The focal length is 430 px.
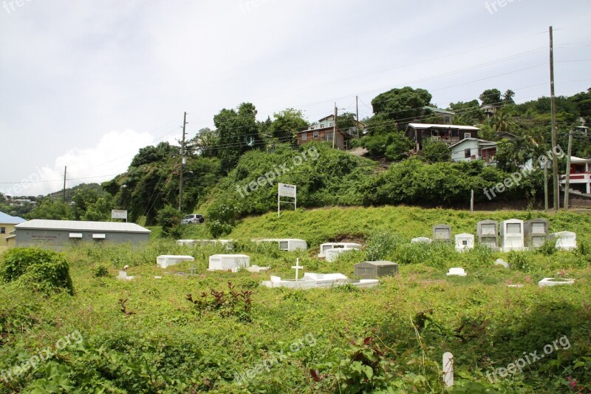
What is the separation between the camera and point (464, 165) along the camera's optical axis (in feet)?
111

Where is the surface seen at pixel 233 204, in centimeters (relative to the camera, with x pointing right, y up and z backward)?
(-581, -69, -4047)

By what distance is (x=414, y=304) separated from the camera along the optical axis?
30.3ft

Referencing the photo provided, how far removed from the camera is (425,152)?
4250 centimetres

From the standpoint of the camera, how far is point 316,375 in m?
4.80

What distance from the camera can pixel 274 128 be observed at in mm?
56500

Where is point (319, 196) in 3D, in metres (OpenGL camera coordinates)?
(2.16, 0.07, -39.12)

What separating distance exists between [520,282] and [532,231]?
37.4 feet

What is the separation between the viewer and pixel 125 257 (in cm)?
2502

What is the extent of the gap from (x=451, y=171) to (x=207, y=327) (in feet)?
95.4

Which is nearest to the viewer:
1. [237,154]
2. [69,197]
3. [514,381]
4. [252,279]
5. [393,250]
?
[514,381]

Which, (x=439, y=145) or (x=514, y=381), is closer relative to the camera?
(x=514, y=381)

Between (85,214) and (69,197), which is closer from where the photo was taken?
(85,214)

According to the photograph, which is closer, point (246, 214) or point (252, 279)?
point (252, 279)

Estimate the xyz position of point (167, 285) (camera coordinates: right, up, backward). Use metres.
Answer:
(-4.29, -2.97, -14.55)

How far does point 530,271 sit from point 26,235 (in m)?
33.6

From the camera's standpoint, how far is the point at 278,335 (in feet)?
24.3

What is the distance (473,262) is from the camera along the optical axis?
61.4 ft

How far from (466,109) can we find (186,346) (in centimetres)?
7019

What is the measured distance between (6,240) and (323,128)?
118 ft

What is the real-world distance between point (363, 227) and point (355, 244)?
4162mm

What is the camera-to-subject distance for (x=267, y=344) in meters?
6.89

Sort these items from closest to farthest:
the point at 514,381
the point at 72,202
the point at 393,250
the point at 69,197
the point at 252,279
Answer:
the point at 514,381 < the point at 252,279 < the point at 393,250 < the point at 72,202 < the point at 69,197
